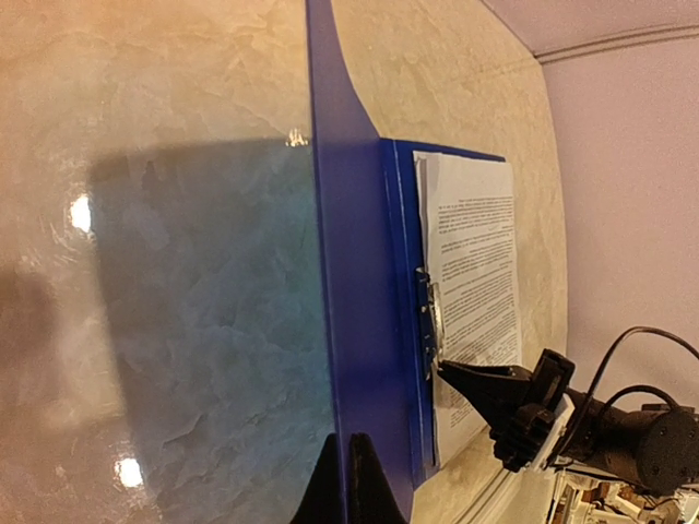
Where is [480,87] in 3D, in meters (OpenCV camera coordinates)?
(0.168, -0.212, 0.415)

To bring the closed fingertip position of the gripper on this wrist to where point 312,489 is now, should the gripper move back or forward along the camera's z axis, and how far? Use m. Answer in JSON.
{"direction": "back", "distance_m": 0.027}

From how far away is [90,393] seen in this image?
0.434 feet

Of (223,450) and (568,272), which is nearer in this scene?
(223,450)

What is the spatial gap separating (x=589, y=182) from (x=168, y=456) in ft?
2.80

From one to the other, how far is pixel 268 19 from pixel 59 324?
21.0 cm

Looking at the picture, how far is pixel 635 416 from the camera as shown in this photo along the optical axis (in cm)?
20.5

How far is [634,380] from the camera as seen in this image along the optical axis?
623 millimetres

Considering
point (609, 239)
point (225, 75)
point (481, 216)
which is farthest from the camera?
point (609, 239)

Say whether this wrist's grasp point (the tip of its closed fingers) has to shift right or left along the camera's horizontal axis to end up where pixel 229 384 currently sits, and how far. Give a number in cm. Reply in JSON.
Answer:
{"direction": "left", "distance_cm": 6.3}

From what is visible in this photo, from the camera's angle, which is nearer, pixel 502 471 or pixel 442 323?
pixel 442 323

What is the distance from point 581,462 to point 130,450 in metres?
0.33

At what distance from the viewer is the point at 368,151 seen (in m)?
0.27

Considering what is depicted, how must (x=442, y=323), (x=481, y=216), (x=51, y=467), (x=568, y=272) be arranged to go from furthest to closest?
(x=568, y=272), (x=481, y=216), (x=442, y=323), (x=51, y=467)

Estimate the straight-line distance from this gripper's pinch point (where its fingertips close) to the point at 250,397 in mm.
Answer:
116

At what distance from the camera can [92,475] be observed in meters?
0.13

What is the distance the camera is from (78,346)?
0.429 ft

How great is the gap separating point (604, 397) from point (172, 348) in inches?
34.90

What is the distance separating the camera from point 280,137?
21.0 cm

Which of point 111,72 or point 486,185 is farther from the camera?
point 486,185

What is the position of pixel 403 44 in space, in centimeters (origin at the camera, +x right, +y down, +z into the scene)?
(5.3, -19.7, 30.4)

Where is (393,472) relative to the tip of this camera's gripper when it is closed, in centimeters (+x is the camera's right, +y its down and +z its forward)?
(4.0, 13.1, 18.7)

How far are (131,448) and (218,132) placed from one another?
0.17 meters

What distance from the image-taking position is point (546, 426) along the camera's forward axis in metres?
0.18

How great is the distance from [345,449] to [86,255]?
13.4 cm

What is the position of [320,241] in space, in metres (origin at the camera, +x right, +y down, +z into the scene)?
(-0.016, -0.009, 0.231)

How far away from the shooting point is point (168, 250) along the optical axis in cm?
16.4
